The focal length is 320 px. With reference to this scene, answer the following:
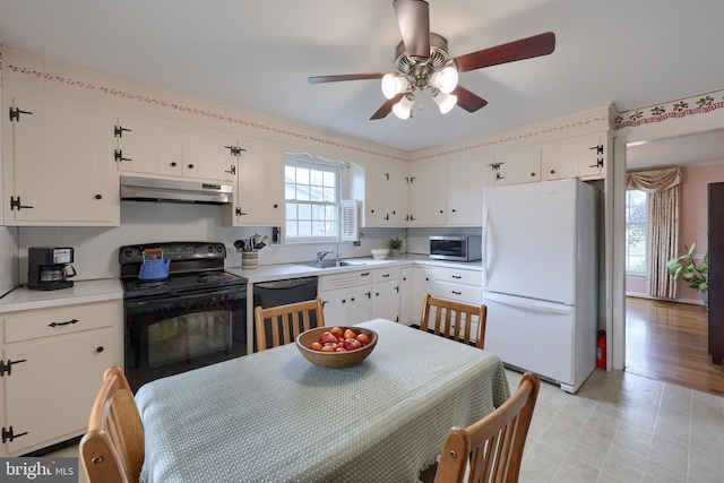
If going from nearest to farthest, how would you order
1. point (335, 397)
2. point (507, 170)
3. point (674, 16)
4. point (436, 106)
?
point (335, 397)
point (674, 16)
point (436, 106)
point (507, 170)

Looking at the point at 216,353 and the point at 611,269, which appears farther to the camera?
the point at 611,269

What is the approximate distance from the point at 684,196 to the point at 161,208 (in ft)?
24.2

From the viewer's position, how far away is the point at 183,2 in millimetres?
1505

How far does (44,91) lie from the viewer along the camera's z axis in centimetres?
197

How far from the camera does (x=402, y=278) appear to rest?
147 inches

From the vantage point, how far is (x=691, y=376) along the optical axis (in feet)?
9.12

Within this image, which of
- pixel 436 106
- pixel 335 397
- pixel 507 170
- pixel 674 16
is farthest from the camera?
pixel 507 170

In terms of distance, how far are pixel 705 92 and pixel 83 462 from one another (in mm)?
3954

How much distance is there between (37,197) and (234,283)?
127 centimetres

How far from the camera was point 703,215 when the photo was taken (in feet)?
16.5

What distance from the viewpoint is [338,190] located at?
13.1 feet

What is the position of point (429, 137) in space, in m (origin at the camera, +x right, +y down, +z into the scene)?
(0.77, -1.19, 3.63)

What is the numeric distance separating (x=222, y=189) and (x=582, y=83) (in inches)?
112

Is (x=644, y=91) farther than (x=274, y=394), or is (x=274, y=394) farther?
(x=644, y=91)

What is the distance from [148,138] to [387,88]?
72.5 inches

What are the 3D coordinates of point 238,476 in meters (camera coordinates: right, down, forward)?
(-0.29, 0.54, 0.73)

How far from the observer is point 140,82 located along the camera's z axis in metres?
2.29

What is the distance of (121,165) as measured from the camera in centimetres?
223

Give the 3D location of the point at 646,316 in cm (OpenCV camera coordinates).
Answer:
(412, 108, 460)

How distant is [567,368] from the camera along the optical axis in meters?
2.51

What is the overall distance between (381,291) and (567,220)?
187 centimetres

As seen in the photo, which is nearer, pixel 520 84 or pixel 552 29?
pixel 552 29
